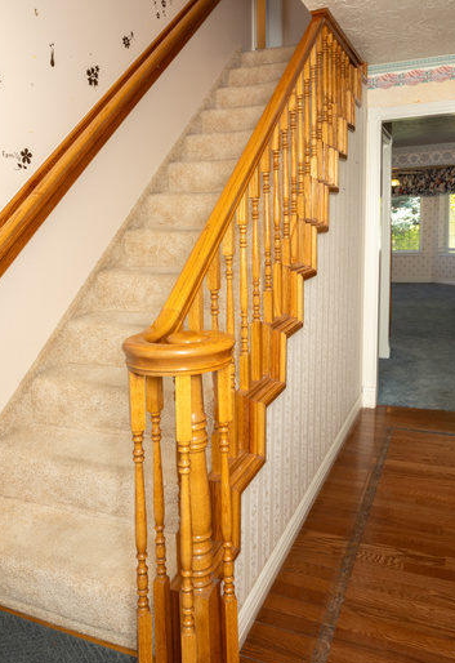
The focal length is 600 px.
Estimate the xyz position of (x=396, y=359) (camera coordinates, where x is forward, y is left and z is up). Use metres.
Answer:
(6.19, -1.70, -0.28)

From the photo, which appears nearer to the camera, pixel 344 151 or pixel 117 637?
pixel 117 637

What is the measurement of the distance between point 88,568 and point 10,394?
0.90 m

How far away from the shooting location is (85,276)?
2.92 m

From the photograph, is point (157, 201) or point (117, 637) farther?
point (157, 201)

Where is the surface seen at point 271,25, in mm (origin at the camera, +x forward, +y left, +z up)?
(5826, -423, 2984)

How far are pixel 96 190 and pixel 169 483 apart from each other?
1.58 metres

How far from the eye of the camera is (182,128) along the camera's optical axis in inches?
149

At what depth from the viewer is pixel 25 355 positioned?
252 cm

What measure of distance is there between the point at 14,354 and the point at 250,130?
2071mm

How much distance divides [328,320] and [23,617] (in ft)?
6.70

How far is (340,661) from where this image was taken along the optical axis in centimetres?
196

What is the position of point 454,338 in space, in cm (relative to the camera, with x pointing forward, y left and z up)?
(706, -259, -8)

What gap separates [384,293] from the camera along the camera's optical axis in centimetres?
531

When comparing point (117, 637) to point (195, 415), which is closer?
point (195, 415)

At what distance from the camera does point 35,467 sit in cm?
222

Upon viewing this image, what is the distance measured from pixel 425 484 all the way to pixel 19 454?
2.12m

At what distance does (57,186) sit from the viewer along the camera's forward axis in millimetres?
2497

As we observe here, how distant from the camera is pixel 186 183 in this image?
345 centimetres

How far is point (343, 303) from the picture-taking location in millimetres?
3711

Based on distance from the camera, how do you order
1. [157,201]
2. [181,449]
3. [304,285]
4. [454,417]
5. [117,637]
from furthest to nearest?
[454,417] > [157,201] > [304,285] > [117,637] > [181,449]

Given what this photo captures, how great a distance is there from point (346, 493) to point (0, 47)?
2601mm

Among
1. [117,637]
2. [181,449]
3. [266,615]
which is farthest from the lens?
[266,615]
